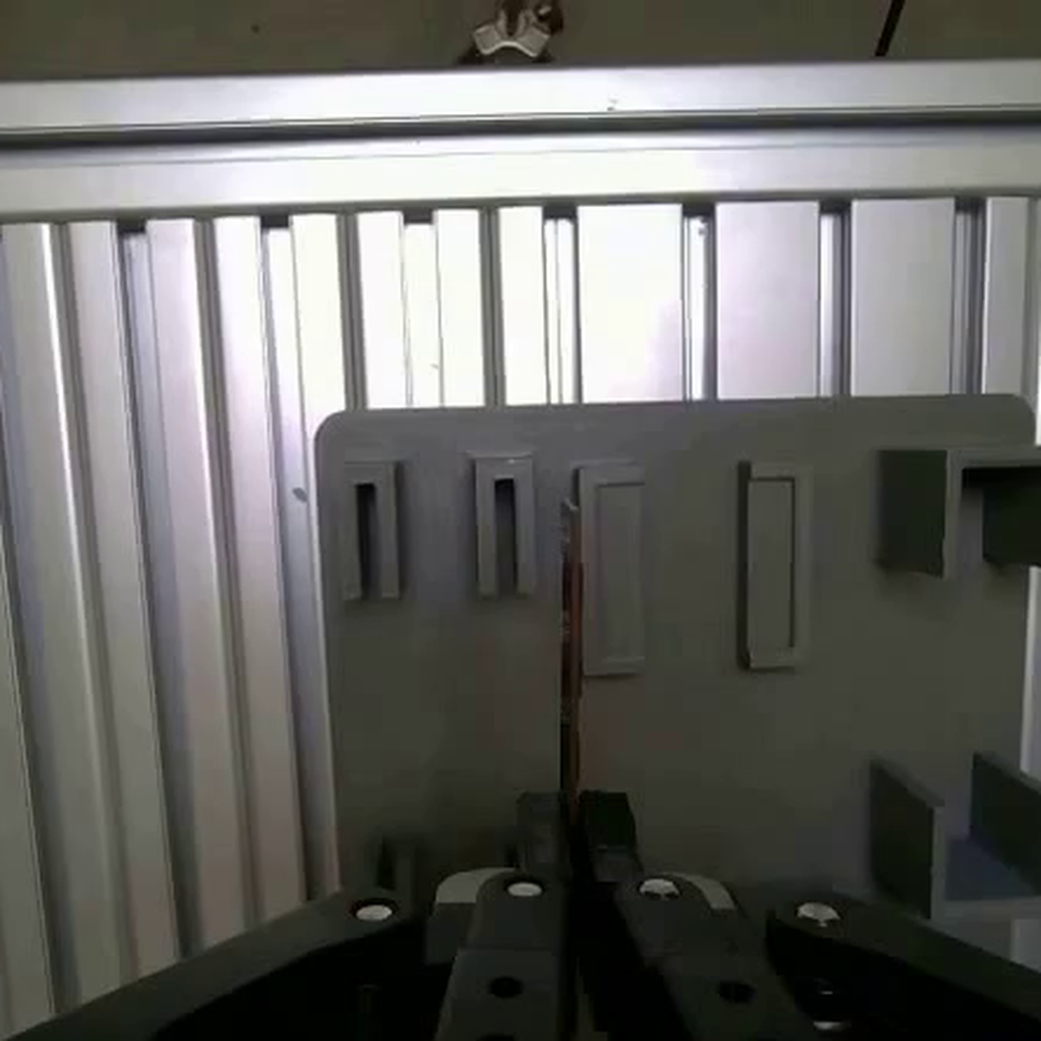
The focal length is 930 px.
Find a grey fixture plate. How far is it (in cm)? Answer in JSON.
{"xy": [742, 756], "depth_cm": 27.4}
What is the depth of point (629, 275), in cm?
26.2
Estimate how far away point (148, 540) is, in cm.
26.7
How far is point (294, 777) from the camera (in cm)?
27.6
